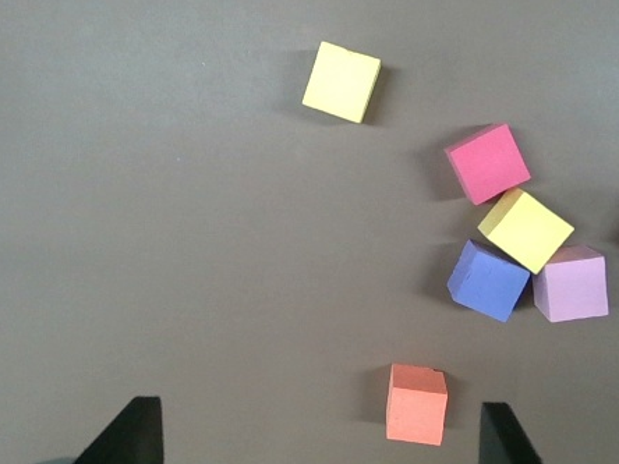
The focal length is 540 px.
Moving the yellow block near <343, 74> toward the pink block near <485, 160>: is that a move to the left or to the right in this view?
=> Right.
Would the orange block near <417, 388> need to move right to be level horizontally with the gripper, the gripper staying put?
=> No.
Which way in the image, up or down, should the robot move the yellow block near <343, 74> to put it at the orange block near <417, 388>?
=> Down.
If the robot picked up the orange block near <417, 388> and carried it over to the pink block near <485, 160>, would it move up or down in the image?
=> Up.
